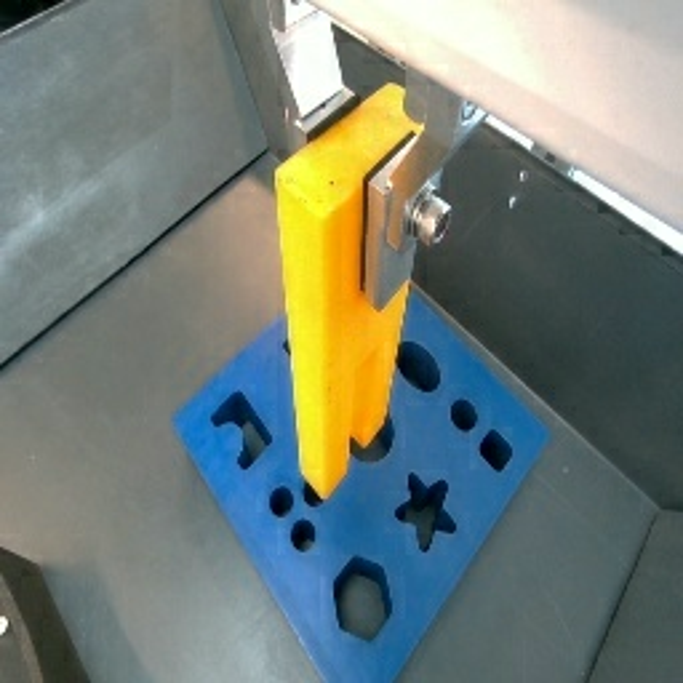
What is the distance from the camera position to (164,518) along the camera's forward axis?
0.370m

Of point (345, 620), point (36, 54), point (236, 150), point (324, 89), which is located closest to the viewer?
point (324, 89)

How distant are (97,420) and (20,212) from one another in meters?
0.186

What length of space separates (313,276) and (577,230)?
294 millimetres

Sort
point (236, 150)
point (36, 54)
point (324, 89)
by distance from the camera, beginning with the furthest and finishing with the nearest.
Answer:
1. point (236, 150)
2. point (36, 54)
3. point (324, 89)

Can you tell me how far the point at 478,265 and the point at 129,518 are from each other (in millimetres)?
375

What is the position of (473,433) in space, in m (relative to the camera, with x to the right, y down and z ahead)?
(0.117, 0.058, 0.347)

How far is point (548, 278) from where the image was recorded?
0.370 metres

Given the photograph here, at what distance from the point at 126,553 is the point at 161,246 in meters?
0.271

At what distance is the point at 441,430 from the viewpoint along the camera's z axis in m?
0.348

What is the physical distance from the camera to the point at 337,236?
5.02 inches

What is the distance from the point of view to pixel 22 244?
43.6cm

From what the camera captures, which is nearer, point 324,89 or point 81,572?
point 324,89

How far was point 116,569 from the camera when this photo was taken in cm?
35.3

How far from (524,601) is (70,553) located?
15.20 inches

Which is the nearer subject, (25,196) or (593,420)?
(593,420)

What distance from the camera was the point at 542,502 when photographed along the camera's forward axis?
37.1cm

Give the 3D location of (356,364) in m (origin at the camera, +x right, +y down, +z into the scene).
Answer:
(0.010, 0.007, 0.179)

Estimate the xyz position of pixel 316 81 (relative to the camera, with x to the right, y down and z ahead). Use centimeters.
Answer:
(-0.5, -6.0, 12.7)

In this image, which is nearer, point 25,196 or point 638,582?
point 638,582

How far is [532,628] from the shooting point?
33.0 cm

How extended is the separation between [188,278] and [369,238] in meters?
0.396

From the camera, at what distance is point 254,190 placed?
21.45 inches
